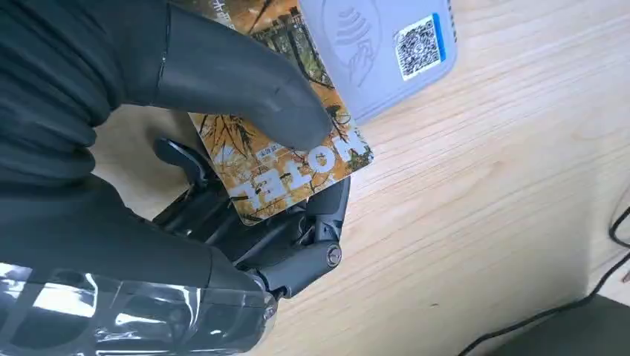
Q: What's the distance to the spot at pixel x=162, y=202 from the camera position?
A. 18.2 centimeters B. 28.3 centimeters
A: A
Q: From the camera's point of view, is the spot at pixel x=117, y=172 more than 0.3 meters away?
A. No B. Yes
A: A
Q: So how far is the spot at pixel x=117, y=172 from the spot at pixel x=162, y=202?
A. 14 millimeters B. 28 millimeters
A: B
